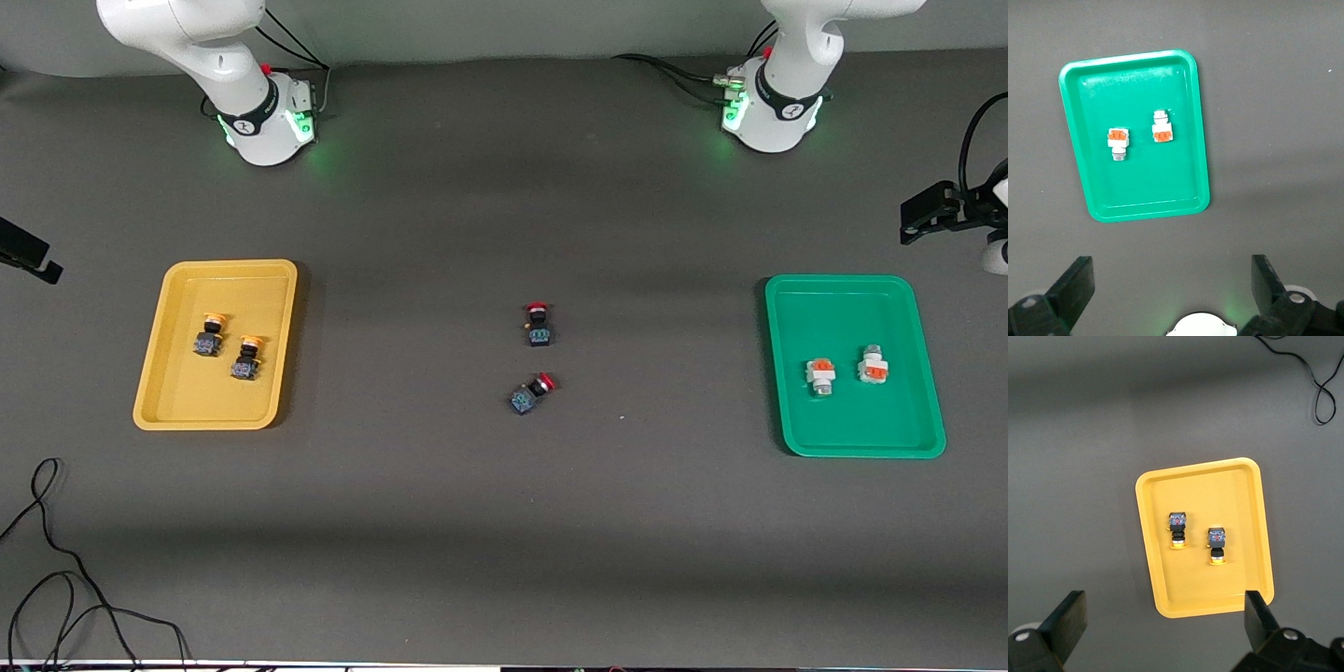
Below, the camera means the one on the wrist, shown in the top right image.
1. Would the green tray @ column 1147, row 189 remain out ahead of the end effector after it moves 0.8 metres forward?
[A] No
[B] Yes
[A]
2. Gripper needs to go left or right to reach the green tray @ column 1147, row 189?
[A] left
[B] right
[A]
